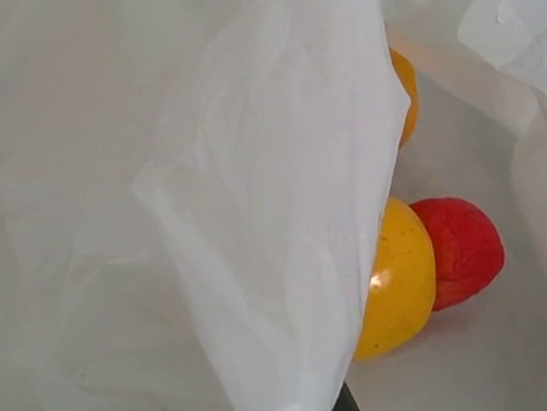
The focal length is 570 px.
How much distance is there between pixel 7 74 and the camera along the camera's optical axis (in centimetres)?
28.1

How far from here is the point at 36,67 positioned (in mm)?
287

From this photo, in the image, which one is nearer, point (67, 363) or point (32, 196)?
point (67, 363)

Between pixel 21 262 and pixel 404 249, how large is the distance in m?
0.164

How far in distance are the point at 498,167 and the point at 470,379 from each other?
0.545ft

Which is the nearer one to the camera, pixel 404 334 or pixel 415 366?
pixel 404 334

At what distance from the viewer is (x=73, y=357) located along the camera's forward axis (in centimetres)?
22.6

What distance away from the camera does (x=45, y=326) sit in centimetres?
23.6

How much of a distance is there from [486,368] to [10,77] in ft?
0.949

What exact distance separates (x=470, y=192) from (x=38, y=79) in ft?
0.893

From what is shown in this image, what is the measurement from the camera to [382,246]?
23.5 cm

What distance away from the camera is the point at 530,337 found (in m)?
0.329

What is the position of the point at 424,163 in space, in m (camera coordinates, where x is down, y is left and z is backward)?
(-0.028, -0.102, -0.379)

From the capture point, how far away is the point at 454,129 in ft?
1.337

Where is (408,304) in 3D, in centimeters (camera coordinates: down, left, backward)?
(4.3, -5.9, -24.5)

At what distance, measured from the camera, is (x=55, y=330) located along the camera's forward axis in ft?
0.767

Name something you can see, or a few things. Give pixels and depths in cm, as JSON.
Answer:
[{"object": "bag", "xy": [52, 129], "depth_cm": 27.9}]

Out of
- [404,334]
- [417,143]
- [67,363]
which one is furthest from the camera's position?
[417,143]
